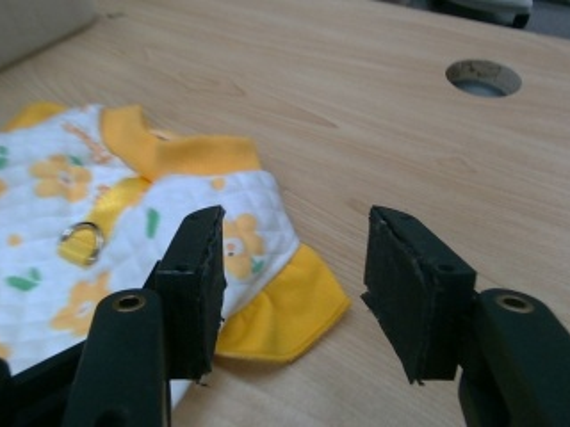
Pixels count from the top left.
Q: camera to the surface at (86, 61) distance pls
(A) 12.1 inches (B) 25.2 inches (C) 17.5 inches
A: (A)
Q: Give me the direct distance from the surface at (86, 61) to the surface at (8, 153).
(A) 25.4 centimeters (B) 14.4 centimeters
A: (B)
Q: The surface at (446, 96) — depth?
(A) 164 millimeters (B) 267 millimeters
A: (B)
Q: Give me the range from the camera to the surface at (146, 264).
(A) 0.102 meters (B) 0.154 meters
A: (B)
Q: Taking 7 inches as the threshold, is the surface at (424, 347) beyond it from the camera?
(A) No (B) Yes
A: (A)
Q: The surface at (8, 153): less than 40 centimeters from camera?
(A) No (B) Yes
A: (B)
